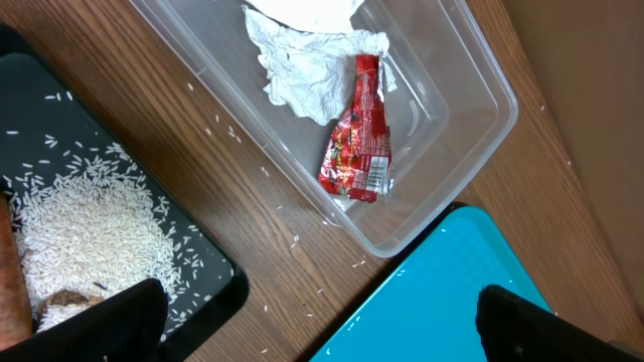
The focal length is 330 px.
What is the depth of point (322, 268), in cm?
34.0
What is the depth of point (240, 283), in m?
0.298
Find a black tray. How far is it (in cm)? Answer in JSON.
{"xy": [36, 116], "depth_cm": 24.4}
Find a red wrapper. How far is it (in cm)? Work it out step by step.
Position in the image: (356, 164)
Endpoints: (349, 196), (380, 81)
Size in pixels = √((380 − 349)² + (196 − 81)²) = 119 px
Actual size ≈ 10.8 cm
Distance = focal length × actual size ÷ size in pixels = 330 × 10.8 ÷ 119 = 29.9 cm
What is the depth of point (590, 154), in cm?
43.5
